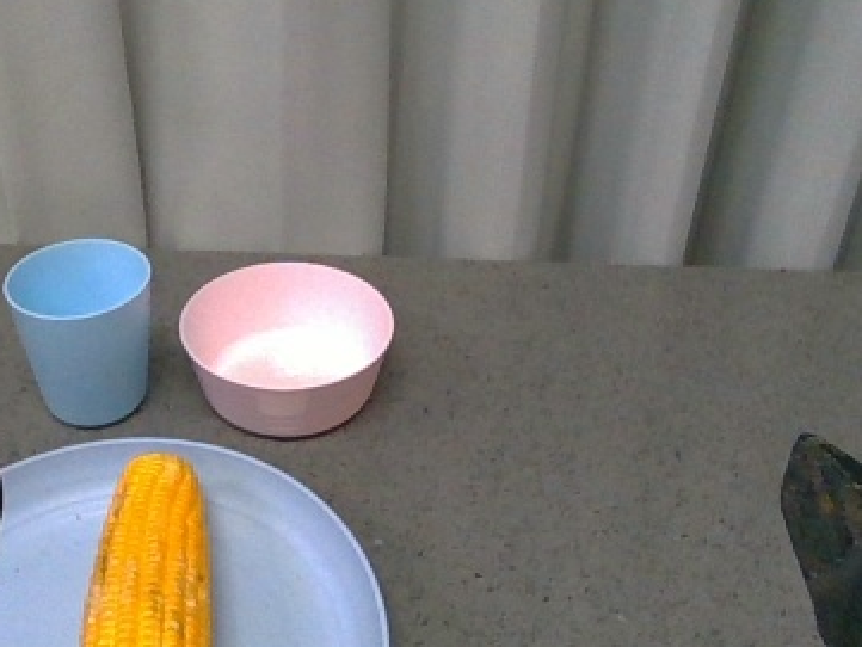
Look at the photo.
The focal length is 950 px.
From the wrist camera view, how far is the corn at pixel (x=146, y=614) from the fingertips? About 0.293 meters
